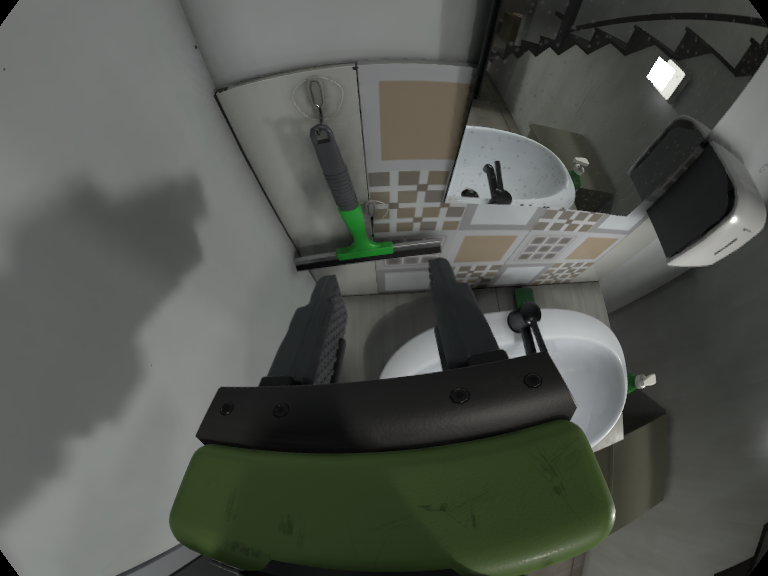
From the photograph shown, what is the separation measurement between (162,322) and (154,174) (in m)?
0.090

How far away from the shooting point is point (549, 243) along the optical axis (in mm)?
437

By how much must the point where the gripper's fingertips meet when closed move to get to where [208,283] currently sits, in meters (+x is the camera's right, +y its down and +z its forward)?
(-0.136, -0.004, 0.033)

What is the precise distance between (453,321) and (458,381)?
37 millimetres

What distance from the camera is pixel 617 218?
0.351 m

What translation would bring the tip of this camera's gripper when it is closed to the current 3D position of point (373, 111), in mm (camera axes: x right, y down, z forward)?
(-10, -153, 55)

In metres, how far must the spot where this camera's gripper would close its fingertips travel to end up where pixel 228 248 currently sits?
0.156

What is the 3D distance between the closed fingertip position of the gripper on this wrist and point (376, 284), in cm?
42.4

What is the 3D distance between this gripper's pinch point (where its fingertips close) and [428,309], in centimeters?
47.4

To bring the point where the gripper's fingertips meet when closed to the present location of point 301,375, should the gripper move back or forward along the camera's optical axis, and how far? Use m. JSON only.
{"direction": "back", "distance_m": 0.067}

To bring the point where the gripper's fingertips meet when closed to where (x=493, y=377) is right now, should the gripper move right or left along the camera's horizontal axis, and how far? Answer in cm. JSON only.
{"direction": "right", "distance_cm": 2.5}

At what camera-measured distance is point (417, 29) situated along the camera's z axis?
5.64 inches

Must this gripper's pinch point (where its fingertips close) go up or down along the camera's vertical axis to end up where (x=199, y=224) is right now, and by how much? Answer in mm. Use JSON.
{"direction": "up", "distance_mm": 48}

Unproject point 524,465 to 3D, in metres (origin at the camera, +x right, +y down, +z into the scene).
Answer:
(0.025, 0.032, 0.039)

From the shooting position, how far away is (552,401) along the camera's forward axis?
0.163 feet

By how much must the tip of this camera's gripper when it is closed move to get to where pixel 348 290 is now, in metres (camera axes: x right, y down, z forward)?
(-0.077, 0.005, 0.447)

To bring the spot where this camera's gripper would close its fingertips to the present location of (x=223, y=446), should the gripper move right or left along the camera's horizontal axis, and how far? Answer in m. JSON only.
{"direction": "left", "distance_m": 0.041}

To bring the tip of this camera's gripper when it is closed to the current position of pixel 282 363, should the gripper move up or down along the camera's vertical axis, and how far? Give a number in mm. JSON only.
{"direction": "down", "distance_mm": 26}

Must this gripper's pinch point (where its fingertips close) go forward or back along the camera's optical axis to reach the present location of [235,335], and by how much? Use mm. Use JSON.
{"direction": "forward", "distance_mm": 70}

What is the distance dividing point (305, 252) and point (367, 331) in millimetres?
240
